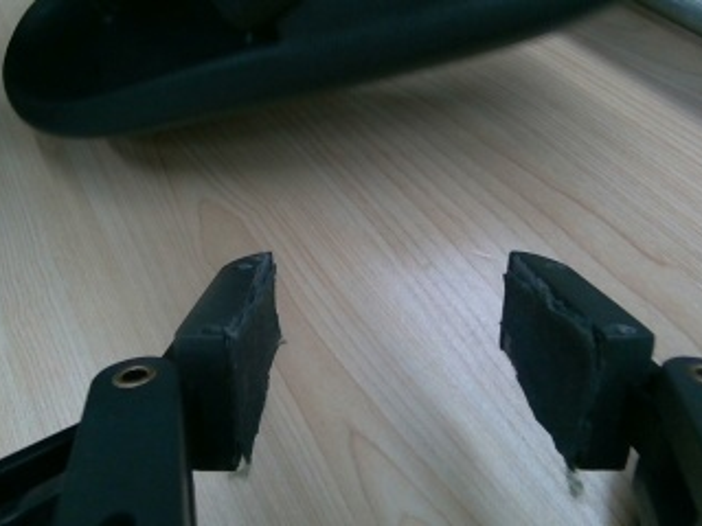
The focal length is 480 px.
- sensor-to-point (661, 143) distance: 7.8 in
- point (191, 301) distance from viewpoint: 7.9 in
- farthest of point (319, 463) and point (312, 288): Point (312, 288)
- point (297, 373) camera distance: 7.0 in
